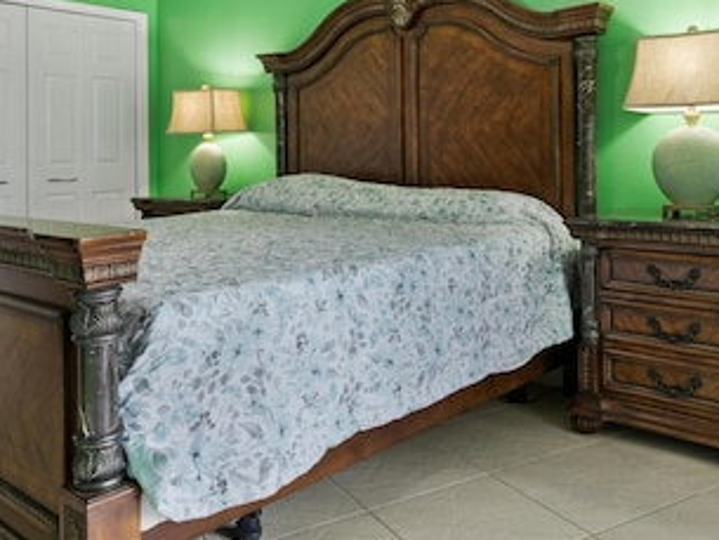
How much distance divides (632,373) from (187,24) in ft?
12.2

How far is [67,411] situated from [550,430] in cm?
184

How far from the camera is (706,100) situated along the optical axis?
2.44m

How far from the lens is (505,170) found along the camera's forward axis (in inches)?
130

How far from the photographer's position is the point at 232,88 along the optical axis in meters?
4.69

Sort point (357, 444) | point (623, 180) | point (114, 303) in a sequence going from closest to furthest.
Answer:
1. point (114, 303)
2. point (357, 444)
3. point (623, 180)

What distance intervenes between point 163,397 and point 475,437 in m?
1.51

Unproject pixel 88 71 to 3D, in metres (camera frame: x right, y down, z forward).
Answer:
(-1.75, -1.30, 4.86)

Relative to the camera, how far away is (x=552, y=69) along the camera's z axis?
122 inches

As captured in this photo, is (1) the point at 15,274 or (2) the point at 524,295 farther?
(2) the point at 524,295

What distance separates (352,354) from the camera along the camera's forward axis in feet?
6.53

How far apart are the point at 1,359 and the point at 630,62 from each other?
2.48 meters

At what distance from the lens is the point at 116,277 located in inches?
56.3

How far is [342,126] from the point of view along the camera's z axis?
3.94m

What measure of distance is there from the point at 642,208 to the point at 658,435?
0.88 meters

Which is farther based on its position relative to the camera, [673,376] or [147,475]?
[673,376]

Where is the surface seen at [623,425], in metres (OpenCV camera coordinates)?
(0.96, 0.55, 2.79)

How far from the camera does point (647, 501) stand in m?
2.26

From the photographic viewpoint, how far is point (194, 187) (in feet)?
16.0

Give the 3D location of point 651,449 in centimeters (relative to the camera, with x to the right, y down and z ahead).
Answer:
(100, 60, 263)

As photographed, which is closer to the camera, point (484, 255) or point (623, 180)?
point (484, 255)

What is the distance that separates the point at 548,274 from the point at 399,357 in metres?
0.86

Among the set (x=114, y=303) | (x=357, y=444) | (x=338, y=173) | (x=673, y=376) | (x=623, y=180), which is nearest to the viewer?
(x=114, y=303)
